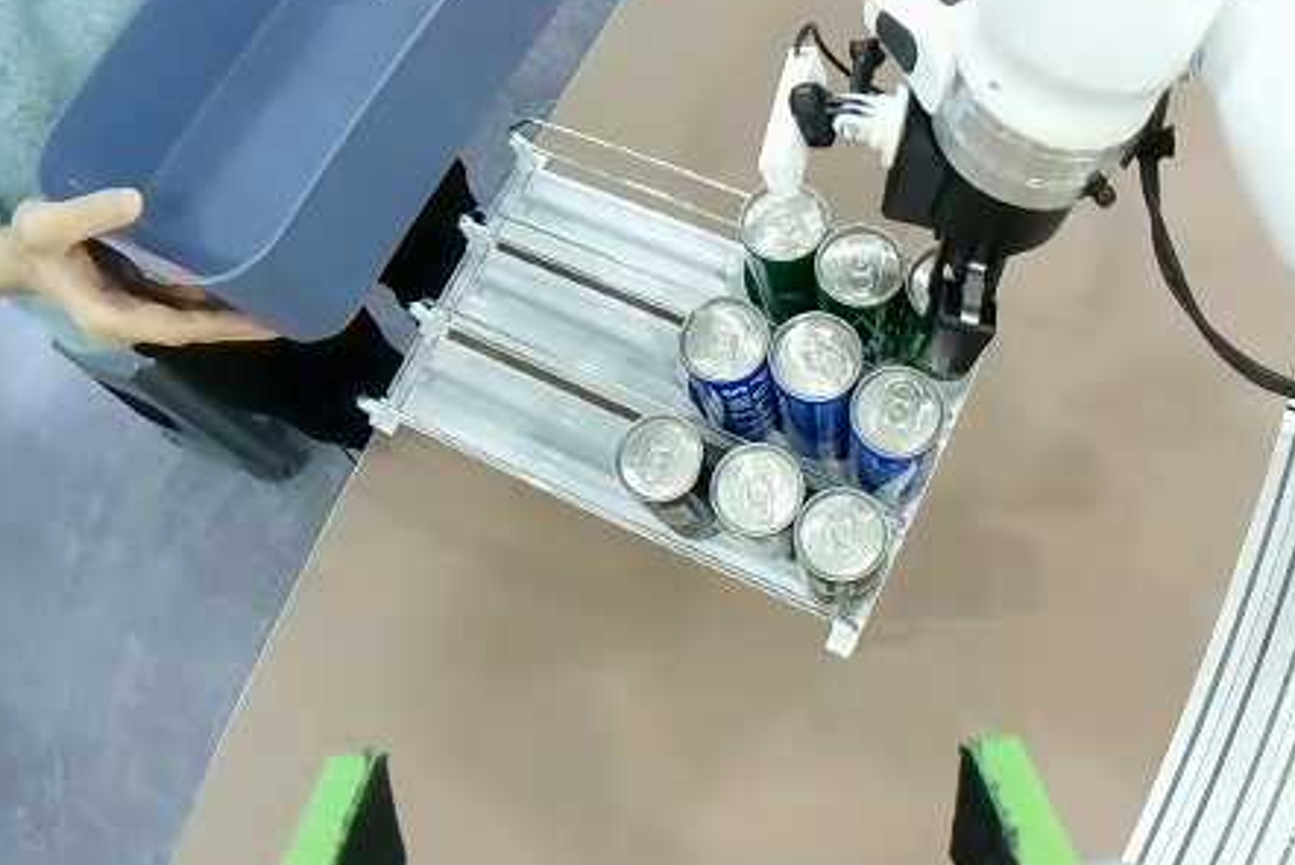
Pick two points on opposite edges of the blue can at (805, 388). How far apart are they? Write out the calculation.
True size ≈ 4.1 cm
Edges: (777, 388), (854, 388)
Apparent size = 854 − 777 = 77 px
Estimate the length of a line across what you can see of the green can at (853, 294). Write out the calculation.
True size ≈ 4.6 cm
Edges: (818, 294), (900, 294)
Apparent size = 900 − 818 = 82 px
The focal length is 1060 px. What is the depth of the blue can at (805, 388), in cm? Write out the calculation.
Depth = focal length × true size / apparent size = 1060 × 4.1 / 77 = 56.4 cm
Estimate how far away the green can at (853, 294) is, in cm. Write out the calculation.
Depth = focal length × true size / apparent size = 1060 × 4.6 / 82 = 59.5 cm
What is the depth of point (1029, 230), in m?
0.456
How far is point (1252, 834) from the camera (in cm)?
70.4
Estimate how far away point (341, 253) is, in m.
0.506
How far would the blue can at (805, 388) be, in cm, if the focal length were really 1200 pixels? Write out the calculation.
Depth = focal length × true size / apparent size = 1200 × 4.1 / 77 = 63.9 cm
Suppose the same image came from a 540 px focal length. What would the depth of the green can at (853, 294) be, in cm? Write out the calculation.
Depth = focal length × true size / apparent size = 540 × 4.6 / 82 = 30.3 cm
